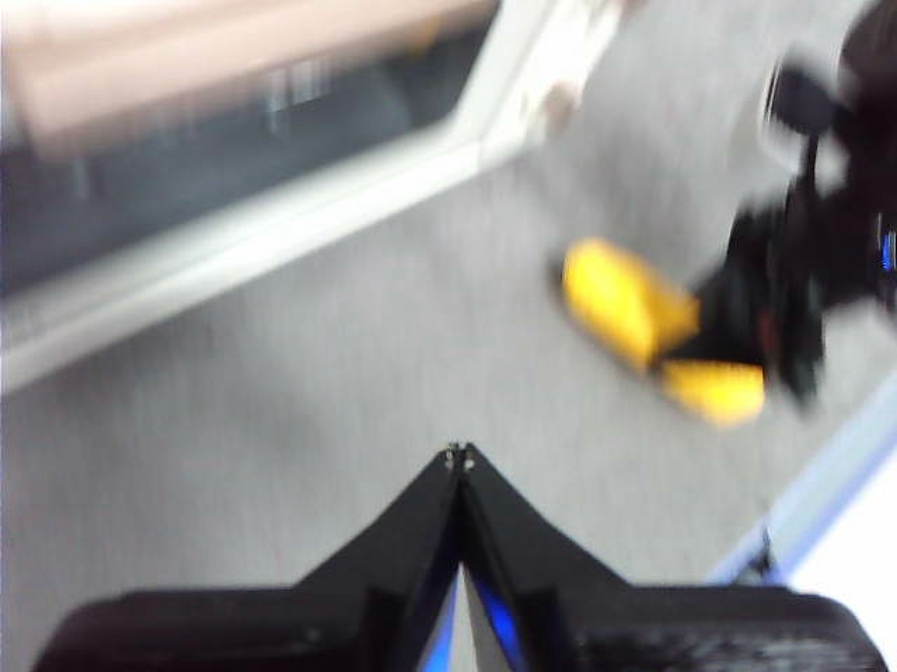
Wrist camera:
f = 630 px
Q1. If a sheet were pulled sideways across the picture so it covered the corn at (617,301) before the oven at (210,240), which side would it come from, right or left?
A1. right

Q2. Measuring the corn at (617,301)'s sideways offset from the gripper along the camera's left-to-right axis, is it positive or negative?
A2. positive

